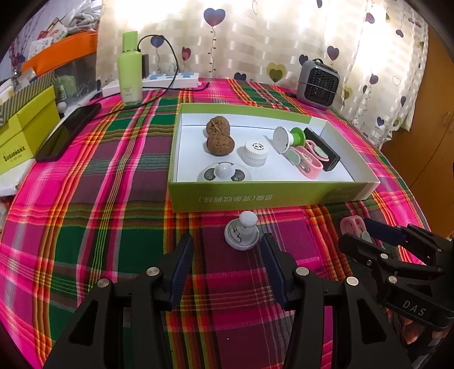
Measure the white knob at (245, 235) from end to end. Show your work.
Physical size: about 2.4 cm
Endpoints: (234, 219), (254, 246)
Apparent size = sqrt((254 - 234)^2 + (246 - 219)^2) = 34 px
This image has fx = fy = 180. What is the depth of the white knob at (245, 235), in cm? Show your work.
Distance from the camera = focal length * physical size / apparent size = 180 * 2.4 / 34 = 12.7 cm
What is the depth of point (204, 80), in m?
0.408
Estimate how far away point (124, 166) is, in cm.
16.4
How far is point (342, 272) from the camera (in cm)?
11.8
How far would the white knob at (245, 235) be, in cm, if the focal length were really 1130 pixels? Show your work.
Distance from the camera = focal length * physical size / apparent size = 1130 * 2.4 / 34 = 79.8 cm
